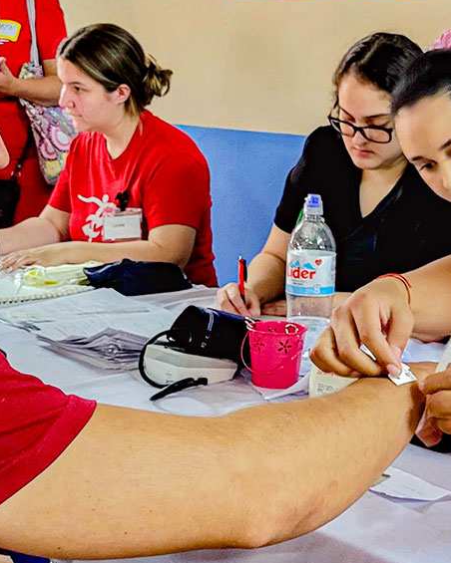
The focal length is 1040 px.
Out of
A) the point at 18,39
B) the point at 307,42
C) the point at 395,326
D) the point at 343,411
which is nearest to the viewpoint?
the point at 343,411

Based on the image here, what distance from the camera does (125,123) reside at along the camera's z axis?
2938 millimetres

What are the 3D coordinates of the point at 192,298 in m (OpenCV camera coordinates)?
(-0.07, 0.04, 2.38)

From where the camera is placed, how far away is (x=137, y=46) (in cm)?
294

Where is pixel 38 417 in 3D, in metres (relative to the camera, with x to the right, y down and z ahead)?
(-0.13, 0.09, 0.72)

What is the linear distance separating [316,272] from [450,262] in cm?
67

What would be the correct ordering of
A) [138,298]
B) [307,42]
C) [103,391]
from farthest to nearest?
1. [307,42]
2. [138,298]
3. [103,391]

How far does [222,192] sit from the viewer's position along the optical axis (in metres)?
3.95

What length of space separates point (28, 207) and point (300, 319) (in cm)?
234

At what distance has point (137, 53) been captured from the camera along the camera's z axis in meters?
2.93

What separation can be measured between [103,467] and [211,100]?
10.8 feet

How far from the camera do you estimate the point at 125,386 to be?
163 cm

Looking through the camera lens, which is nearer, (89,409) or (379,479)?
(89,409)

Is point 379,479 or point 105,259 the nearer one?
point 379,479

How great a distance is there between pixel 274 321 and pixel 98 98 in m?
1.44

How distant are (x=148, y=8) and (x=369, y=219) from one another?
2.10m

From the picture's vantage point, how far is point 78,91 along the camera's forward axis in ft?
9.50

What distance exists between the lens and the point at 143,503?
30.3 inches

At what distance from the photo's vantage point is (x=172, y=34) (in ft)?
13.4

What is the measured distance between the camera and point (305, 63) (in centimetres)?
348

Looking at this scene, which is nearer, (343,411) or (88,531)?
(88,531)

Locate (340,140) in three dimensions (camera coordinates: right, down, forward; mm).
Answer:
(293, -355, 2635)

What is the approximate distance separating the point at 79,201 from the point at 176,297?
840mm
